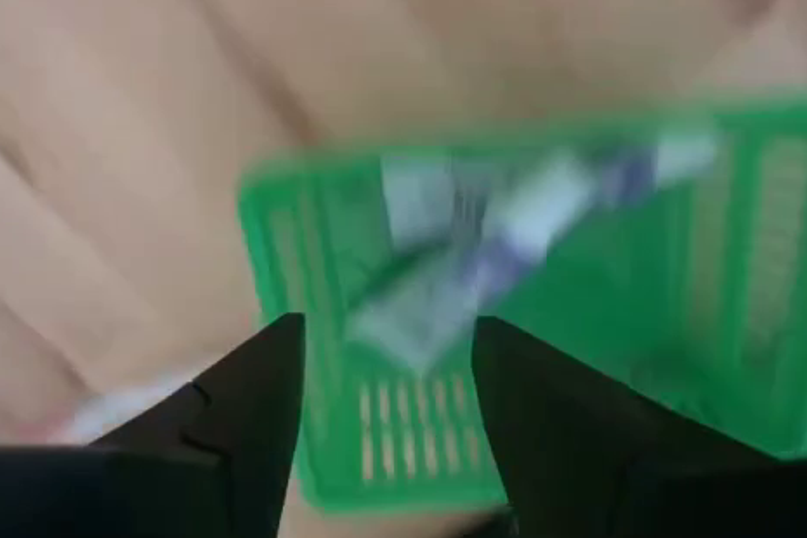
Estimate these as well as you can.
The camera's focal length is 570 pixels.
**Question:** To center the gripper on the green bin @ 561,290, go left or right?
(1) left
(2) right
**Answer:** 2

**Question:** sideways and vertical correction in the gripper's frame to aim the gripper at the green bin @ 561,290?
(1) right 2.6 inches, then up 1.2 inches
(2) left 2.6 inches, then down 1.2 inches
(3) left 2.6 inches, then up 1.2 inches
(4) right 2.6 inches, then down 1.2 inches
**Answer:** 4

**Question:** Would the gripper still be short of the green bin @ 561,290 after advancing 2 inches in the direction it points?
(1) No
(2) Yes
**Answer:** 2

